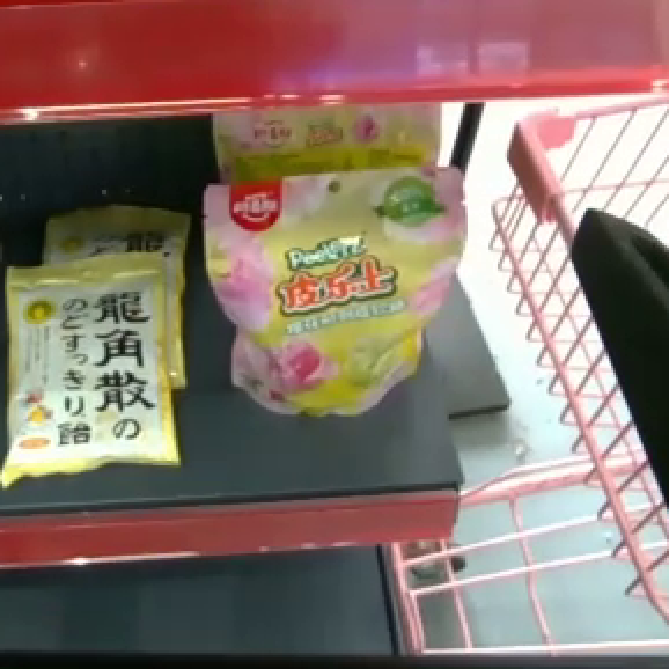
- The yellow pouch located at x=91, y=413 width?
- about 118 mm
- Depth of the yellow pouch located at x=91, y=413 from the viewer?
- about 568 mm
